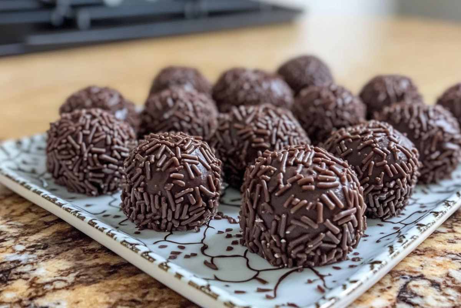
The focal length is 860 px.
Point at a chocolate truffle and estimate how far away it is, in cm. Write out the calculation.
Position in the image: (301, 208)
Edges: (242, 190), (366, 227)
Size in the image = √((366 - 242)² + (227 - 190)²) = 129 px
True size ≈ 3.2 cm
Distance from the camera = focal length · true size / size in the image = 860 · 3.2 / 129 = 21.3 cm
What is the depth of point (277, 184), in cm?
21.3
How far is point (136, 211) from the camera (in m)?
0.23
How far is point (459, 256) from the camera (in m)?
0.23
